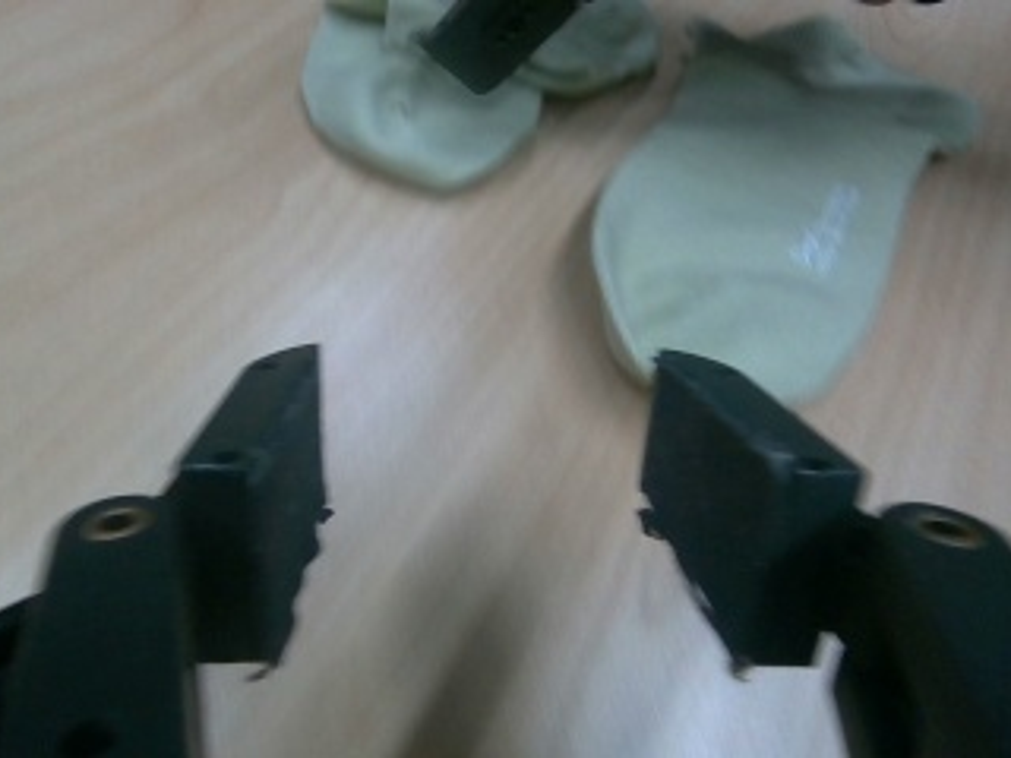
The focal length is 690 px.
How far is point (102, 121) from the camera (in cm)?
20.6
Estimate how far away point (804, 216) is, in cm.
19.7
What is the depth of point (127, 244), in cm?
17.8
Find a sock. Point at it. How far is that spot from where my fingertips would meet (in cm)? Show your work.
Where the fingertips would meet: pixel (482, 425), depth ≈ 11.4 cm
Sock: pixel (756, 197), depth ≈ 20.4 cm
Ahead = object depth - fingertip depth = 20.4 - 11.4 = 9.0 cm
Right of the fingertips ≈ 9.0 cm
Down from the fingertips ≈ -6.2 cm
Distance = √(ahead² + right² + down²) = √(9.0² + 9.0² + (-6.2)²) = 14.2 cm
